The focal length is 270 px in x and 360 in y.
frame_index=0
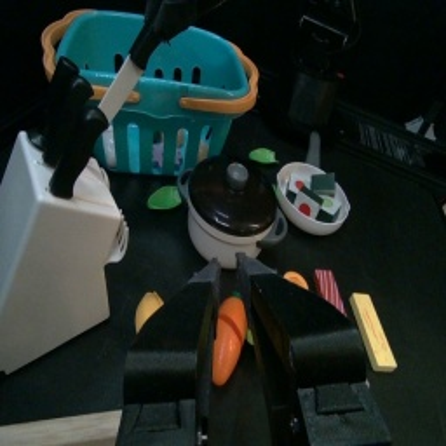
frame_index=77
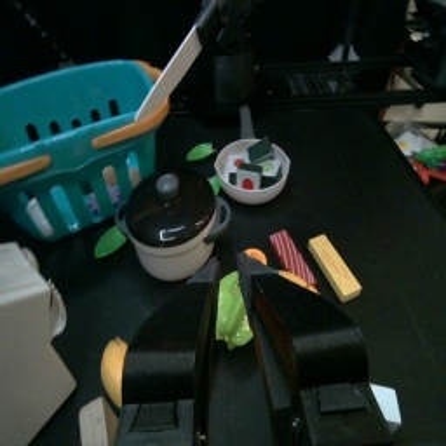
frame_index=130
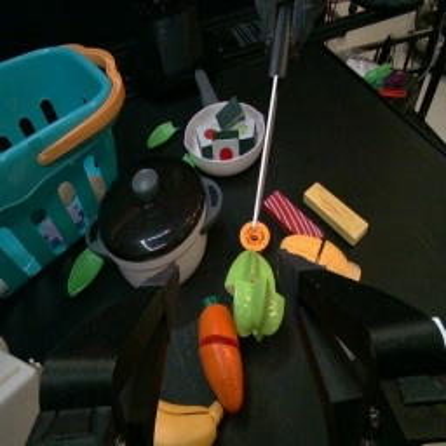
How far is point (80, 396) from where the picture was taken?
The z-distance from the camera to point (80, 396) is 0.07 meters.
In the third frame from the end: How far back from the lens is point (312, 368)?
Point (312, 368) is at a depth of 0.07 meters.
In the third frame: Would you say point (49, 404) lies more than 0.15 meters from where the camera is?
no
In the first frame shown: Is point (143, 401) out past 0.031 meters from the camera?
yes
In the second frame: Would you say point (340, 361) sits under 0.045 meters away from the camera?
no
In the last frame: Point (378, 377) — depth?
Relative to the camera, point (378, 377) sits at a depth of 0.07 meters.
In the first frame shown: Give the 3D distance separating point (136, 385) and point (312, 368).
Measured point to point, point (136, 385) and point (312, 368) are 0.05 meters apart.
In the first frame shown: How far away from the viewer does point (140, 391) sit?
From where the picture was taken, point (140, 391) is about 0.07 meters away.
